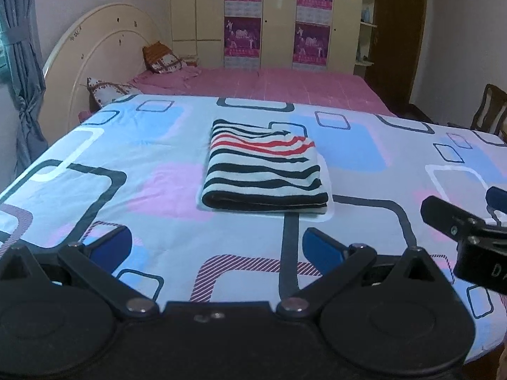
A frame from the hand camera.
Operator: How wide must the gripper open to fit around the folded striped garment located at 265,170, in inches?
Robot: Approximately 8.2 inches.
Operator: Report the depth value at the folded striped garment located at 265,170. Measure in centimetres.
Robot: I'd estimate 44.8 centimetres.
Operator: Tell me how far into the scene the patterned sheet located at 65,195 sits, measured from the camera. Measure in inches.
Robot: It's roughly 17.4 inches from the lens.
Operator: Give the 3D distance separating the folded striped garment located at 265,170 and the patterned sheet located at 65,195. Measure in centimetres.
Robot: Estimated: 37.7 centimetres.
